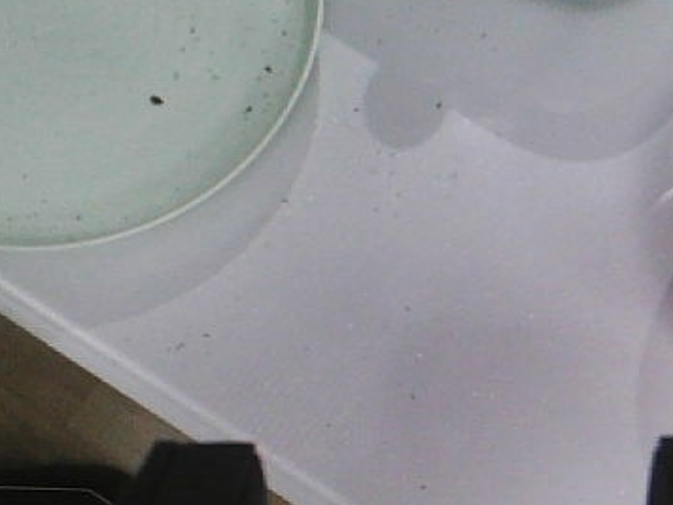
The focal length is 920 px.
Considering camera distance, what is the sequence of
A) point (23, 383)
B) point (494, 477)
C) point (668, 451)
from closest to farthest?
point (668, 451) < point (494, 477) < point (23, 383)

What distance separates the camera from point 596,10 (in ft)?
1.140

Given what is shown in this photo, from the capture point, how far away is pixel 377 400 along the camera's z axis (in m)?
0.312

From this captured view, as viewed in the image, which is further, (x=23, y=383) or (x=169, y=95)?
(x=23, y=383)

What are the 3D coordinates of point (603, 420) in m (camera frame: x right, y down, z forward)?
(0.090, 0.057, 0.304)

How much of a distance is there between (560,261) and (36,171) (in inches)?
7.31

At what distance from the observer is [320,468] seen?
30.7cm

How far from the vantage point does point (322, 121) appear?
34.2 cm

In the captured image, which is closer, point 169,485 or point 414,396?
point 169,485

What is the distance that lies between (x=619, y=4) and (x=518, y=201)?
9.0cm

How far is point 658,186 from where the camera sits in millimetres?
326

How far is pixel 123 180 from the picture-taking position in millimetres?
336

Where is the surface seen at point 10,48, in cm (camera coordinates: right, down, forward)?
(-11.7, -7.4, 35.5)

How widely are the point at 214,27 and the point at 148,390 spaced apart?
0.440ft

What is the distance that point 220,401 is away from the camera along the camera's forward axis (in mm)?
316

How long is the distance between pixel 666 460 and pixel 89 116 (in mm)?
284

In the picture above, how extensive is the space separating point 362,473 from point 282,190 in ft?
0.339

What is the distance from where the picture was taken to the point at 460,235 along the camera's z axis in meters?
0.326

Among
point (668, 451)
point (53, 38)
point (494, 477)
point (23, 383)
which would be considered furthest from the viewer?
point (23, 383)

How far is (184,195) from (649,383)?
0.172 meters

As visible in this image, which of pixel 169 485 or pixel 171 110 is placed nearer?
pixel 169 485

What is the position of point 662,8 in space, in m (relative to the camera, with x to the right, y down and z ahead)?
(0.125, -0.094, 0.346)

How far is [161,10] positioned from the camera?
1.165 ft
